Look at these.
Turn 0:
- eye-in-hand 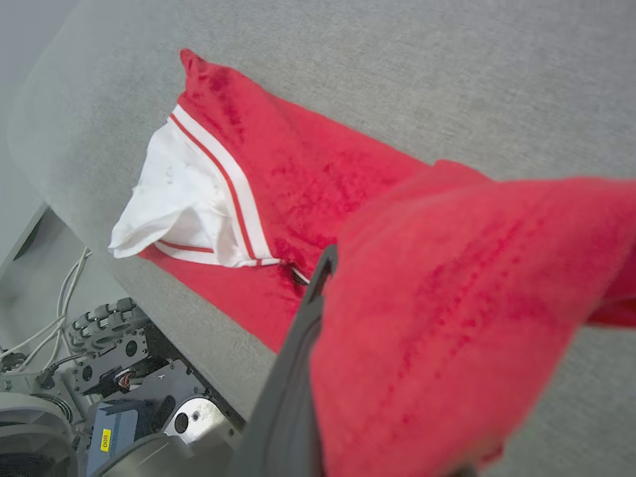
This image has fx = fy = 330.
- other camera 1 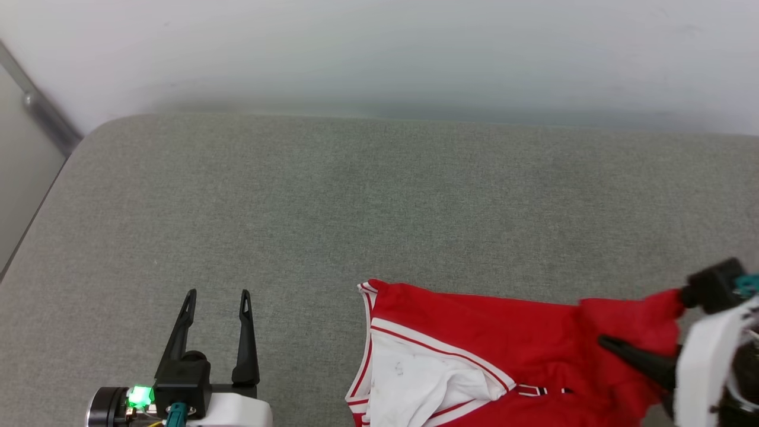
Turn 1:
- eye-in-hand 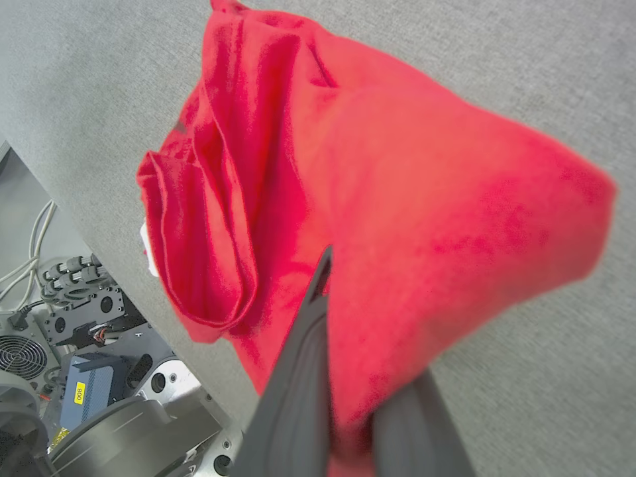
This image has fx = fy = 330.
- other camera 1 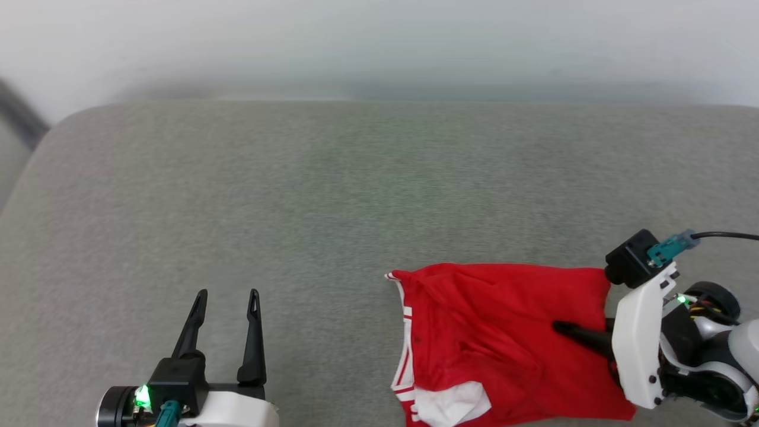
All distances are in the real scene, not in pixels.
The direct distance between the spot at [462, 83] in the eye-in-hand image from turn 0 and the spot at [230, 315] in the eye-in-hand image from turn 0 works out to 228 millimeters.
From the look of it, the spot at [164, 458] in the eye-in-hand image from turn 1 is 357 millimeters from the camera.
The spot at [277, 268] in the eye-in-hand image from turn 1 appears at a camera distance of 179 millimeters.
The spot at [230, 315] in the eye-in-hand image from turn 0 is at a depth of 244 millimeters.
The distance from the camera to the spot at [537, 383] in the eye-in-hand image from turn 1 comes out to 146 millimeters.
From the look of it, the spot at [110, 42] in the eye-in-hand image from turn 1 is 281 millimeters from the camera.
